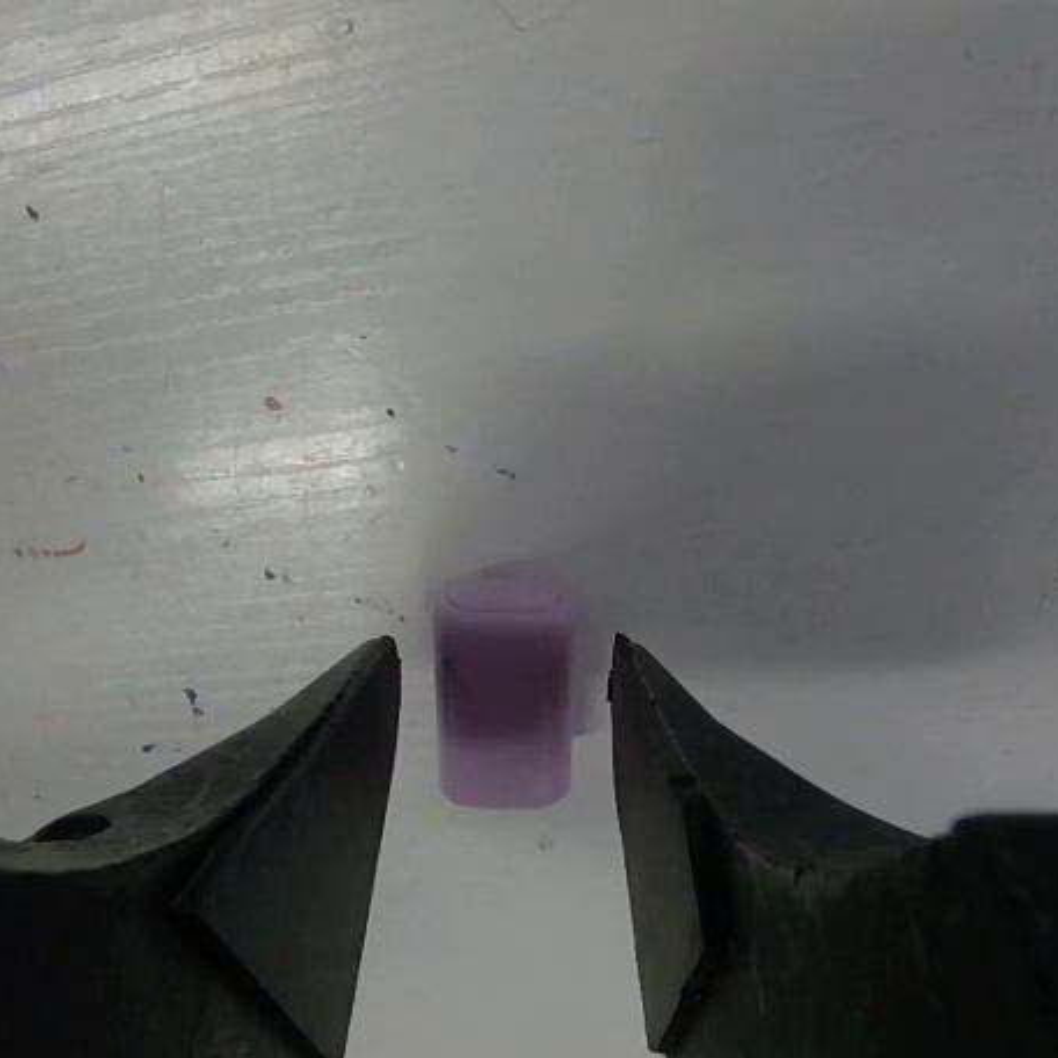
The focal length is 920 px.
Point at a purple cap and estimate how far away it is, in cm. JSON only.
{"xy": [502, 627], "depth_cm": 15.5}
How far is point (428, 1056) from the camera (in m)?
0.216
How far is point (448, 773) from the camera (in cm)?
16.6
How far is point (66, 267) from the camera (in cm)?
14.1
